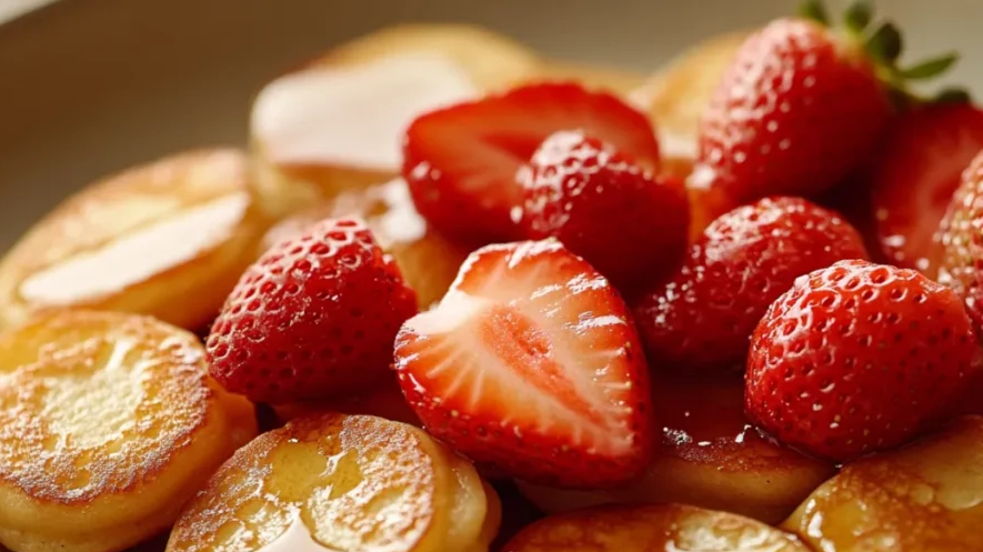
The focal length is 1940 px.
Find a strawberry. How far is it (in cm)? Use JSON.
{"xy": [531, 370], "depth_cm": 22.4}
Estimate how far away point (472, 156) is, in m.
0.26
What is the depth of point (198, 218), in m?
0.28
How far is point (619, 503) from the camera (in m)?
0.23
